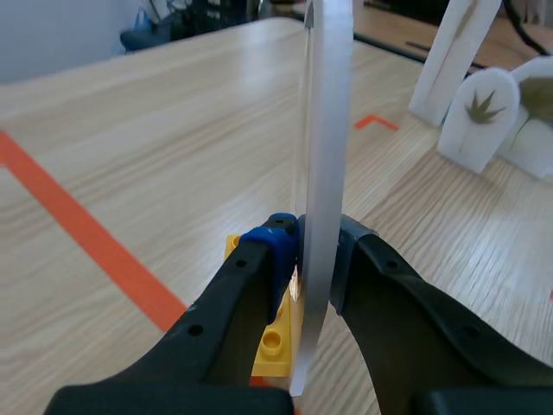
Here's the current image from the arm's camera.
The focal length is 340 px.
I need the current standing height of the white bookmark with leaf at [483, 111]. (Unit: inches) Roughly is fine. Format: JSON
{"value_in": 3}
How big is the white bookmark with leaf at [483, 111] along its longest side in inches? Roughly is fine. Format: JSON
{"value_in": 4}
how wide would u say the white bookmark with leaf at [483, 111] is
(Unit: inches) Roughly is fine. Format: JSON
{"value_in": 2}
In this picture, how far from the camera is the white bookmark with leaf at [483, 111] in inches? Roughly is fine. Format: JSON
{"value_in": 12}
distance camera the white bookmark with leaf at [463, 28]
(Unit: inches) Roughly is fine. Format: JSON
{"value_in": 13}
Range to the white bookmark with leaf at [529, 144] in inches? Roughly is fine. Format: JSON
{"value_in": 13}
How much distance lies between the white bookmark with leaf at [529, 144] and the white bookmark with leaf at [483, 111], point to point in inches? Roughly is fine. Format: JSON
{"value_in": 3}
